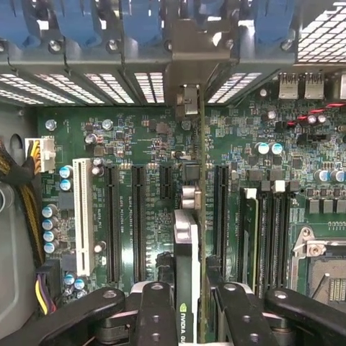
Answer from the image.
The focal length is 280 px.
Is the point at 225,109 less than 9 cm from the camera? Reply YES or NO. NO
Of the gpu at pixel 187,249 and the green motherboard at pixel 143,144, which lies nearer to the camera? gpu
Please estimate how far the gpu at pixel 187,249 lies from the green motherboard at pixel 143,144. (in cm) 10.0
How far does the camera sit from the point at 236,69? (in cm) 10.9
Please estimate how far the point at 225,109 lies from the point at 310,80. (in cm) 6.0
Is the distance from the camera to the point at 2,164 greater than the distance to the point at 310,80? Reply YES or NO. NO
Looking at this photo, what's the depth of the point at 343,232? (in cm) 21.9
